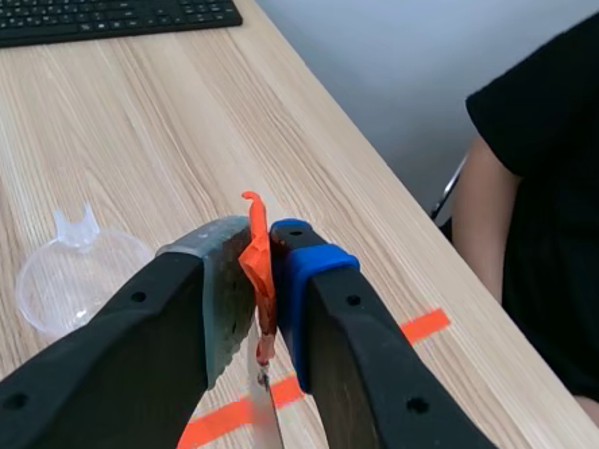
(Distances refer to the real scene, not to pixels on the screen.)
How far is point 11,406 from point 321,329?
1.92 inches

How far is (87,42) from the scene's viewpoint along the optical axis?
0.660 metres

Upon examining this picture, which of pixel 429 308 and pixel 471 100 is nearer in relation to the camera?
pixel 429 308

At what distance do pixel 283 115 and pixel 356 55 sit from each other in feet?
1.032

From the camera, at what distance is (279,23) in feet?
2.863

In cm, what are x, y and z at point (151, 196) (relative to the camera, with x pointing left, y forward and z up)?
(14.8, 53.5, 2.8)

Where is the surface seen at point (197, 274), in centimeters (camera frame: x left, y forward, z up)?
(1.9, 10.0, -0.9)

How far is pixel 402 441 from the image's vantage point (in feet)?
0.197

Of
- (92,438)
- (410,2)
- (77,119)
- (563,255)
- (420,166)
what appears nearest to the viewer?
(92,438)

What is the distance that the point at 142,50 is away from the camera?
670 mm

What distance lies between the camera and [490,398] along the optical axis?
0.469 meters

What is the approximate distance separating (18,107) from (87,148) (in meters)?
0.096

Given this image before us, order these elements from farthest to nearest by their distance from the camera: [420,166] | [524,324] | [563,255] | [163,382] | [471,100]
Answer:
[420,166], [471,100], [524,324], [563,255], [163,382]

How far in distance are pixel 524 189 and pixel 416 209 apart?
0.214 meters

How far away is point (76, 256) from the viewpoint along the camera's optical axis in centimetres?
41.0

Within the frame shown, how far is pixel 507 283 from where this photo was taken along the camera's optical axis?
2.296ft

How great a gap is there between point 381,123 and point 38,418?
0.974m

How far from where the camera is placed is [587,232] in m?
0.621

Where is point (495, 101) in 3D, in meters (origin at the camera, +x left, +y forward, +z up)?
(-0.262, 0.696, 0.164)

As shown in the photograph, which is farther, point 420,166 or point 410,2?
point 420,166

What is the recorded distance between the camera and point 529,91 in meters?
0.660

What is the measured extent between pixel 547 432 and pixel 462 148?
648mm

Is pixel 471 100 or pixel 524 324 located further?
pixel 471 100
